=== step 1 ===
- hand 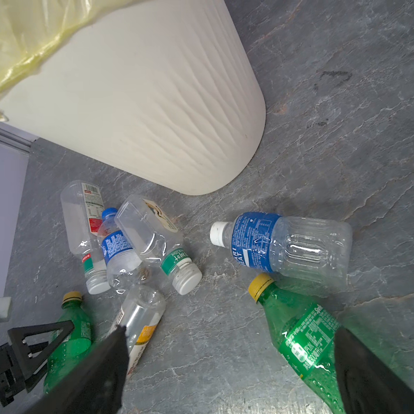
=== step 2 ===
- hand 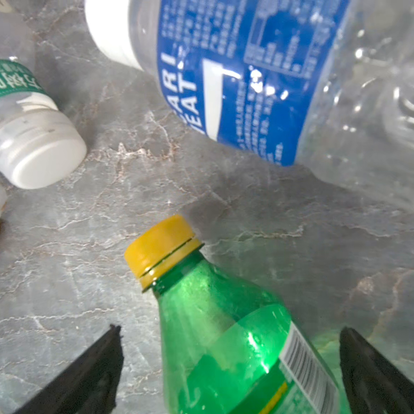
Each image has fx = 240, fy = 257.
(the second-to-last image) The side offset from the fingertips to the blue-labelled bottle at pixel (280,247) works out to 5.4 cm right.
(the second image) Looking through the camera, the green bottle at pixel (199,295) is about 9.0 cm away.
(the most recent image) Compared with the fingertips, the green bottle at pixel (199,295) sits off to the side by 1.1 cm left.
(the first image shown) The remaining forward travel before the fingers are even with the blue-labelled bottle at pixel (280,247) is 14.1 cm.
